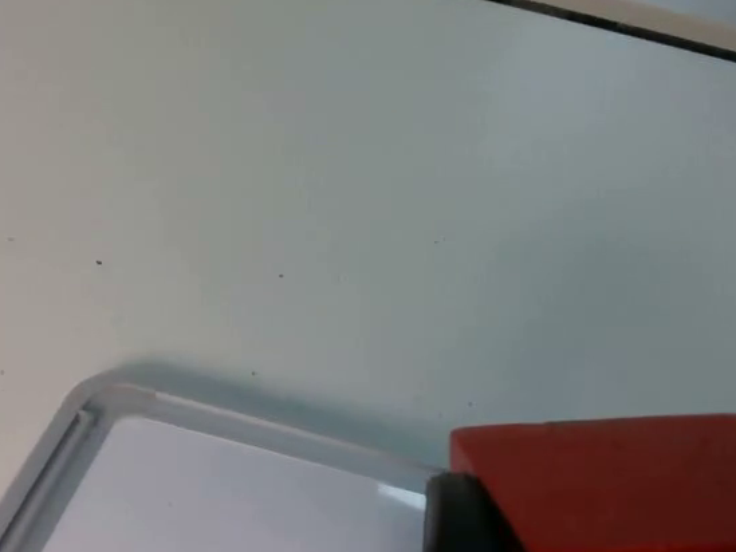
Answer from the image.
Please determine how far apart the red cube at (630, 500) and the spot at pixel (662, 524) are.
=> 6 millimeters
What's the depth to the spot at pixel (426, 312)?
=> 336 millimeters
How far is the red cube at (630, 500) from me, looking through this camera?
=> 106 millimeters
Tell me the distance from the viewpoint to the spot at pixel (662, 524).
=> 100 millimeters
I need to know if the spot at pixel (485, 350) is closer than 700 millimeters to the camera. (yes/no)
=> yes
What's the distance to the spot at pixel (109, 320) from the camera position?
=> 306 millimeters
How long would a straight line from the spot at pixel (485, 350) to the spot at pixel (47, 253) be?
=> 179 millimeters
